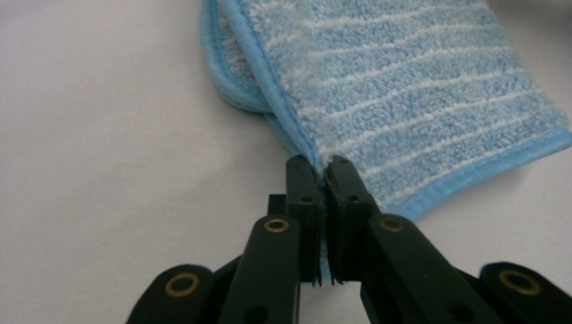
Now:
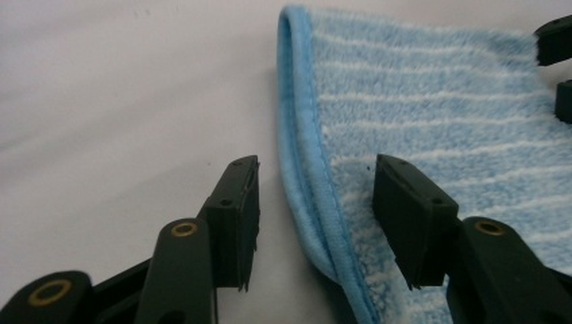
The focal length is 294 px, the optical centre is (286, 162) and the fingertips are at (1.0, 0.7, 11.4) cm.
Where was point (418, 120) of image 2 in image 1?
out of view
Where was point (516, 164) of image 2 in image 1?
[416, 27]
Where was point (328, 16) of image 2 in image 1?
out of view
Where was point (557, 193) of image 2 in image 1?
[459, 45]
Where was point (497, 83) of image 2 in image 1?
out of view
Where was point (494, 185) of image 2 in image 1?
[392, 48]
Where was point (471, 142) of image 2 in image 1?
[375, 11]
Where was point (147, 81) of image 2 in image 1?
out of view
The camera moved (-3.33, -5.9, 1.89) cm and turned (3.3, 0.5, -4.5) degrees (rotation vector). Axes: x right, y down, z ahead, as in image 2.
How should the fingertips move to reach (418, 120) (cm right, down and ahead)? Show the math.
Same point in image 1: out of view, so can't triangulate
Estimated depth ≈ 13.8 cm
Right of the camera = (x − centre x) × depth ÷ focal length = (418 − 286) × 13.8 ÷ 294 = 6.2 cm
Down from the camera = (y − centre y) × depth ÷ focal length = (120 − 162) × 13.8 ÷ 294 = -2.0 cm
From the fingertips = (right, down, depth) − fingertips = (6.2, -2.0, 13.8) − (1.0, 0.7, 11.4) = (5.2, -2.7, 2.4) cm
Is that point where the fingertips would close? no
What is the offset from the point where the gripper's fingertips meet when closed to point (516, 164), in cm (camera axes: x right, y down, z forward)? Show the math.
Same point in image 1: (416, 27)
Lens distortion: small
Without the rotation = (416, 27) rotated by (-3.3, -0.5, 4.5) degrees = (419, 58)
Parallax in y = 58 − 164 = -106 px
Pixels from centre = 58 − 162 = -104 px
Depth = (focal length × move down − pixels from centre × move ahead) ÷ parallax = (294 × (-5.9) − (-104) × 1.89) ÷ (-106) = (-1734.6 − (-196.56)) ÷ (-106) = -1538.04 ÷ (-106) = 14.5 cm
Right of the camera = (x − centre x) × depth ÷ focal length = (516 − 286) × 14.5 ÷ 294 = 11.3 cm
Down from the camera = (y − centre y) × depth ÷ focal length = (164 − 162) × 14.5 ÷ 294 = 0.1 cm
From the fingertips = (right, down, depth) − fingertips = (11.3, 0.1, 14.5) − (1.0, 0.7, 11.4) = (10.3, -0.6, 3.1) cm
Is that point where the fingertips would close? no
